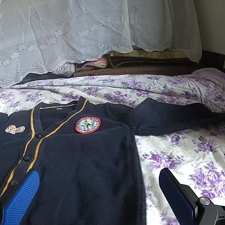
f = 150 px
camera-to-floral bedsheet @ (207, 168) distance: 0.19 meters
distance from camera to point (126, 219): 0.12 meters
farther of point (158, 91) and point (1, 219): Point (158, 91)
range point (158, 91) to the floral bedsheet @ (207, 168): 0.29 meters
